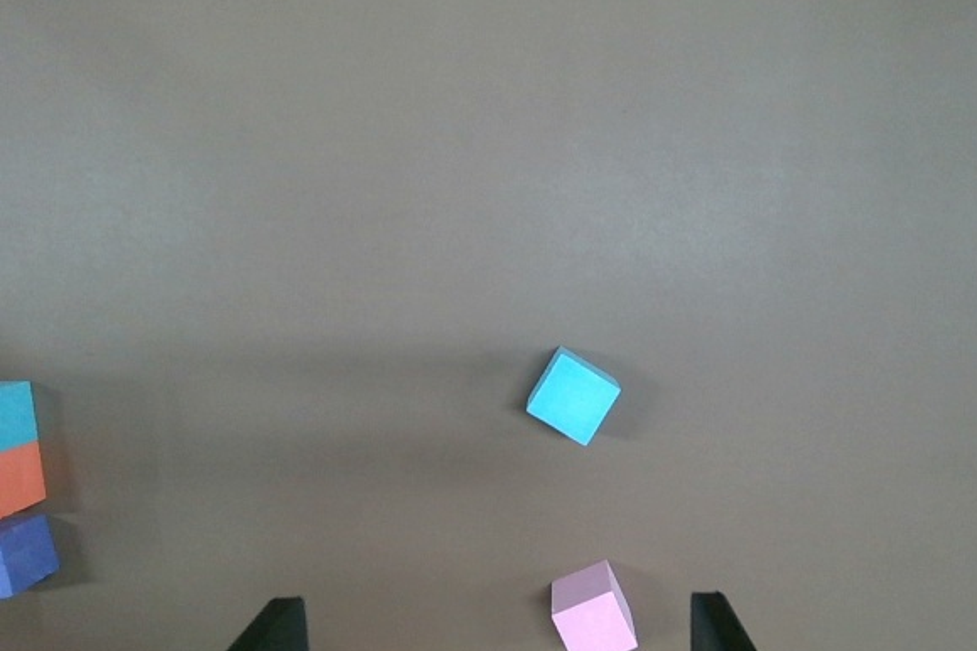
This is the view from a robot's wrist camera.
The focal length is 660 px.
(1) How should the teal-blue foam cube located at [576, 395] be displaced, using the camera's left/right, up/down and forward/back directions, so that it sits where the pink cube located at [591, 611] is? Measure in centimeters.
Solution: 1.5cm right, then 19.3cm down, then 2.2cm forward
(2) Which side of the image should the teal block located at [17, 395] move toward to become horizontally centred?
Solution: right
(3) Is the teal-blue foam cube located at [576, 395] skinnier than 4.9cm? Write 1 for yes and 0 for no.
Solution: 0
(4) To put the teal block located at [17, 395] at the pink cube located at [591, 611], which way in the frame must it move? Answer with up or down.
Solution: down
